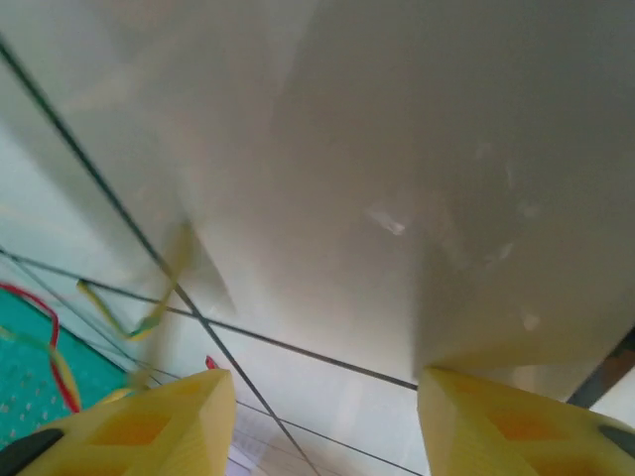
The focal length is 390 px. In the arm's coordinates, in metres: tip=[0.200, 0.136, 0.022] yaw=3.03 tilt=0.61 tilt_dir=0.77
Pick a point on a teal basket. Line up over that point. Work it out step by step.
Teal basket: pixel (32, 404)
Going straight down, the gripper lands at: (342, 346)
Offset right in the picture ~ -0.160 m
Offset up in the picture ~ -0.126 m
Picture right, in the arm's axes = (cos(yaw), sin(yaw)) = (cos(3.03), sin(3.03)) = (-0.994, 0.111)
Picture up, in the arm's axes = (-sin(yaw), cos(yaw)) = (-0.111, -0.994)
Move = offset right * picture right + offset up * picture up = -0.160 * (-0.994, 0.111) + (-0.126) * (-0.111, -0.994) = (0.173, 0.107) m
New position = tip + move = (0.200, 0.136) + (0.173, 0.107) = (0.373, 0.243) m
Length of the move = sqrt(0.173**2 + 0.107**2) = 0.203 m
Lined up before the move (within 0.02 m)? 0.203 >= 0.02, so no
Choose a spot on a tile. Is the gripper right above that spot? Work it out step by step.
Tile: pixel (364, 412)
Going straight down, the gripper lands at: (342, 346)
Offset right in the picture ~ 0.009 m
Offset up in the picture ~ -0.047 m
Picture right, in the arm's axes = (cos(yaw), sin(yaw)) = (cos(3.03), sin(3.03)) = (-0.994, 0.111)
Picture up, in the arm's axes = (-sin(yaw), cos(yaw)) = (-0.111, -0.994)
Move = offset right * picture right + offset up * picture up = 0.009 * (-0.994, 0.111) + (-0.047) * (-0.111, -0.994) = (-0.004, 0.048) m
New position = tip + move = (0.200, 0.136) + (-0.004, 0.048) = (0.196, 0.184) m
Length of the move = sqrt((-0.004)**2 + 0.048**2) = 0.048 m
Lined up (within 0.02 m)? 0.048 >= 0.02, so no
